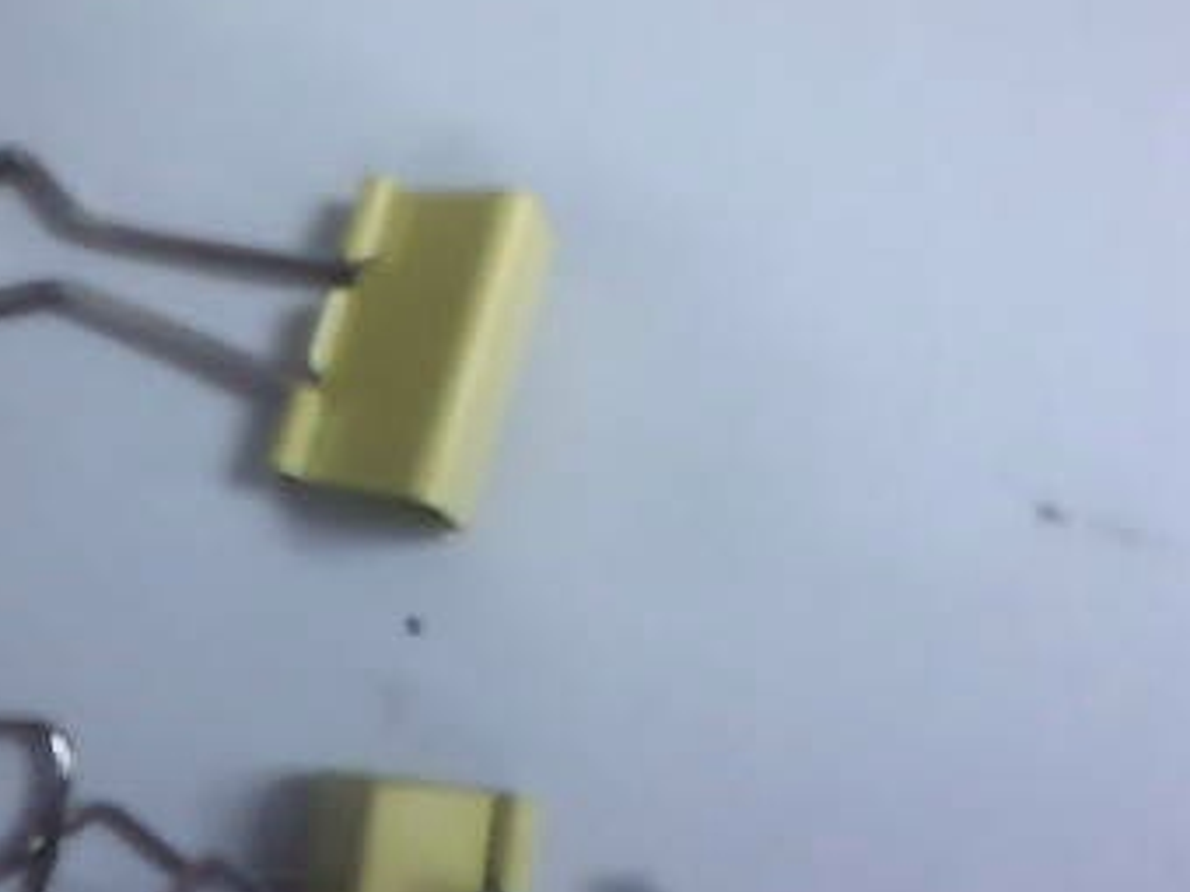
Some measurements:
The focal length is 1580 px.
<question>What size is the yellow clip at (414, 348) along its longest edge? (in inches) Roughly is fine. Just the number.</question>
<answer>1</answer>
<question>For a 1.4 inches opening, is the yellow clip at (414, 348) narrow enough?</question>
<answer>yes</answer>
